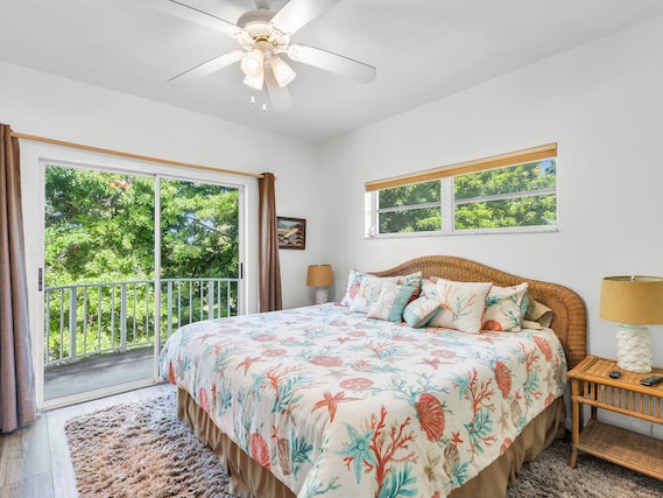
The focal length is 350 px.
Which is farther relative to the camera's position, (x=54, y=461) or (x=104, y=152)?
(x=104, y=152)

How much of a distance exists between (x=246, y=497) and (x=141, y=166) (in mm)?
2720

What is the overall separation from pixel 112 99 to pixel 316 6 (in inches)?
91.5

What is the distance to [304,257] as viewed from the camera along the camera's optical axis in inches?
167

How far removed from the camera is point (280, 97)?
2298 millimetres

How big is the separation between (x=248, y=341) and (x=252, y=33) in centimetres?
171

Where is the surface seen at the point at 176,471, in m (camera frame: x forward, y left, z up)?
(1.89, 0.85, -1.22)

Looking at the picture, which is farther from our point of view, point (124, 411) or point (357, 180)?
point (357, 180)

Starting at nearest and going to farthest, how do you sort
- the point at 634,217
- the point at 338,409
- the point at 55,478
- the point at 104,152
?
the point at 338,409
the point at 55,478
the point at 634,217
the point at 104,152

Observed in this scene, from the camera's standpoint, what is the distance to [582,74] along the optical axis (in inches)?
95.0

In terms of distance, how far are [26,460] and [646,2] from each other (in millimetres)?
4415

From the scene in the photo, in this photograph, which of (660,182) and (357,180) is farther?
(357,180)

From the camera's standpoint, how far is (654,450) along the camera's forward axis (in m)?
1.96

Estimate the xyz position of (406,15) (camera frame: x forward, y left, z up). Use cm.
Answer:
(205, -43, 136)

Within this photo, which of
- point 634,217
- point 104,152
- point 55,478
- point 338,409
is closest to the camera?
point 338,409

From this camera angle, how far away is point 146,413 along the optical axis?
8.47 feet

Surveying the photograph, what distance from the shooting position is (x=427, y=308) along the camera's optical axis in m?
2.51

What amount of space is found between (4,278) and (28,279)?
27 centimetres

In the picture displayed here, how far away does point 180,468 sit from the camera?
1.92m

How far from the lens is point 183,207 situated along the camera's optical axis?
12.2 ft

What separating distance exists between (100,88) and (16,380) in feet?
7.62

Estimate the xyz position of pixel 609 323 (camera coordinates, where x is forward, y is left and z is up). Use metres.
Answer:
(2.29, -1.78, -0.48)

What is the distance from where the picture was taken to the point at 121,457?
6.59 feet
